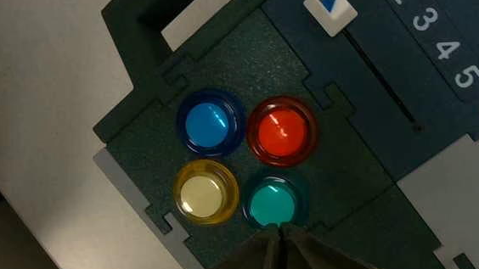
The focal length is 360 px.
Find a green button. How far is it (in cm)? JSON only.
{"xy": [273, 206], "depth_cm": 16.5}
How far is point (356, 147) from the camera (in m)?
0.163
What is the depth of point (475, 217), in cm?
16.3
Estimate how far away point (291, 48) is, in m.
0.159
